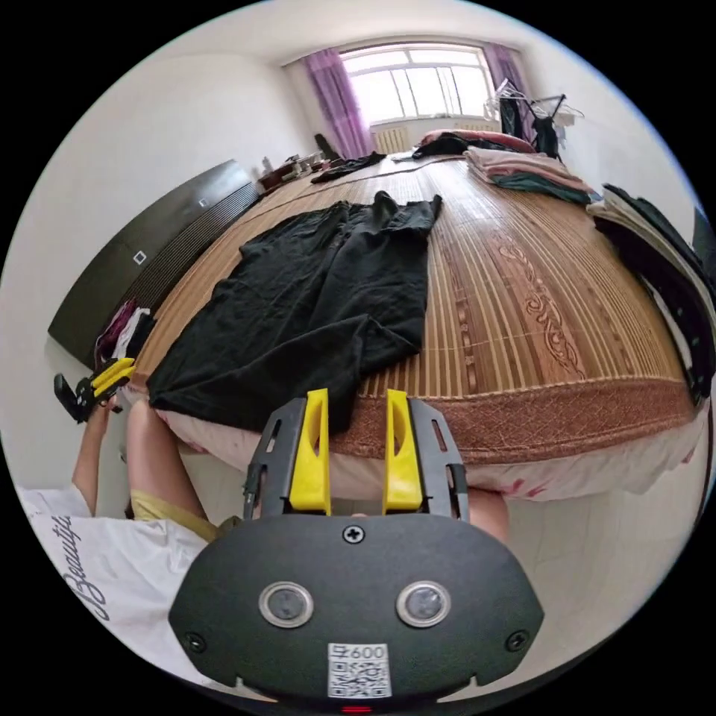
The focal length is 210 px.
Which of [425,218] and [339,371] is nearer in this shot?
[339,371]

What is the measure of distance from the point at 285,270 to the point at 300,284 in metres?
0.11

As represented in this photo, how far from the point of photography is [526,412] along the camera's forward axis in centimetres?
17.5

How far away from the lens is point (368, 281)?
0.39m

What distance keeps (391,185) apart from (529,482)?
101.6cm

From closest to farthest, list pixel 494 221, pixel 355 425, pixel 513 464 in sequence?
pixel 513 464 < pixel 355 425 < pixel 494 221

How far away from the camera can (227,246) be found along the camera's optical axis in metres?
0.94

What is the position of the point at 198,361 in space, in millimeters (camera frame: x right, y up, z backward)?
(-408, 13, -452)

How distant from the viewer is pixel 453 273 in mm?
319

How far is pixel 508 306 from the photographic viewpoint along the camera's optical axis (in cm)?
24.2

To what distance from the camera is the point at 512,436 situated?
17.5cm

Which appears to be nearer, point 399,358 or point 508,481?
point 508,481

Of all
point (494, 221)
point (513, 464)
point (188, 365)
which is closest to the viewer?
point (513, 464)

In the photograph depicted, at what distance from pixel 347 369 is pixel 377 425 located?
8.4 centimetres

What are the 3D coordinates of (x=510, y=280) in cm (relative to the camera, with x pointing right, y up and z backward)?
(23.4, 13.0, -25.6)

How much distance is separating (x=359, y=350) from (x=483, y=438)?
18.7 centimetres

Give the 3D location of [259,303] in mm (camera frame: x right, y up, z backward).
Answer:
(-243, 157, -479)

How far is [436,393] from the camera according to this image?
23.8cm

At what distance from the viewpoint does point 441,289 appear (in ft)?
1.03

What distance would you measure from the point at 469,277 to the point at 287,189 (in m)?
2.00

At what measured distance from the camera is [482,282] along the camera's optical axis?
0.28 m

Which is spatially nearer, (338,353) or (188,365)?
(338,353)

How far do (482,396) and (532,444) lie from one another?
0.250 feet
